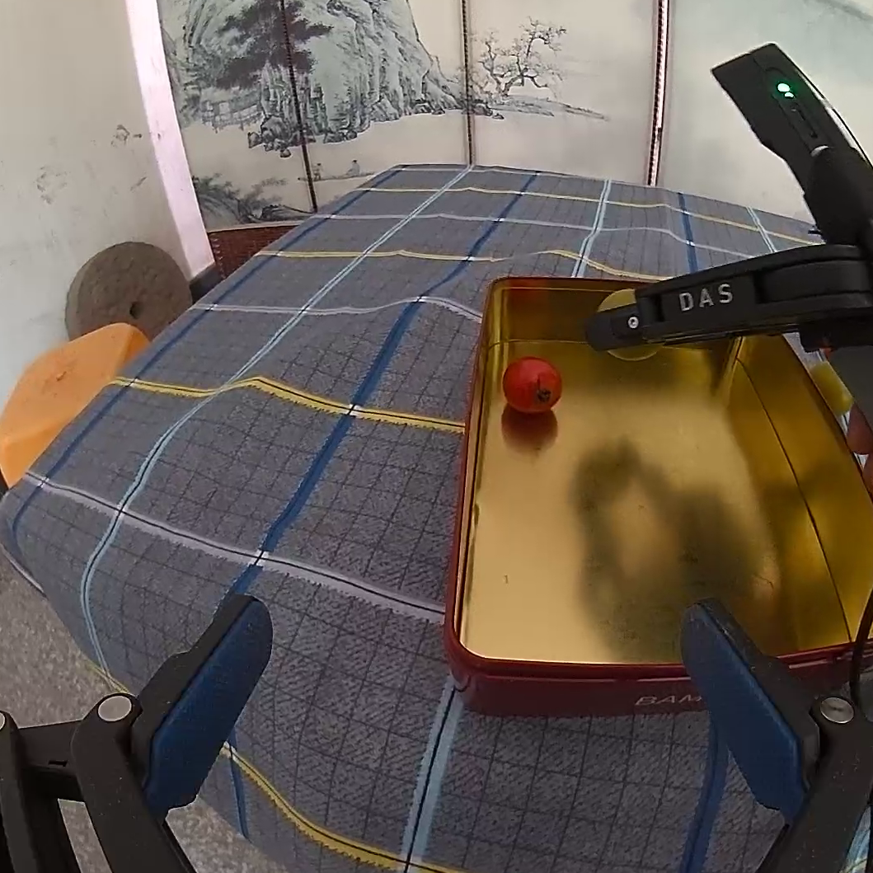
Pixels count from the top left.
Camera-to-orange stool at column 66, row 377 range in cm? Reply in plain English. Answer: Roughly 62.5 centimetres.
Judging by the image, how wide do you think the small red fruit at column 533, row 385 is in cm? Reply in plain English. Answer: I'd estimate 3.1 centimetres.
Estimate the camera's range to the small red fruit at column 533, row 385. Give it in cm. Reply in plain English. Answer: I'd estimate 25.5 centimetres.
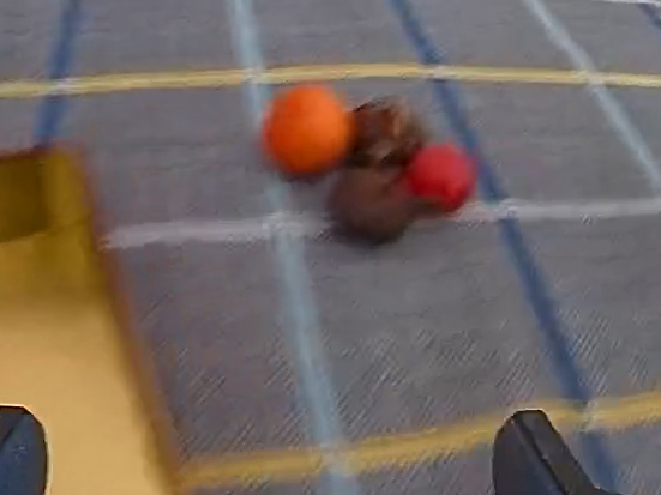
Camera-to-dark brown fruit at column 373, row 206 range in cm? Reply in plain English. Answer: Roughly 29.9 centimetres.
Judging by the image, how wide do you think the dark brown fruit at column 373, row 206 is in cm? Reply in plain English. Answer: I'd estimate 3.9 centimetres.
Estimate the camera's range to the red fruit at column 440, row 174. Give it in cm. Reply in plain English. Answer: I'd estimate 30.9 centimetres.
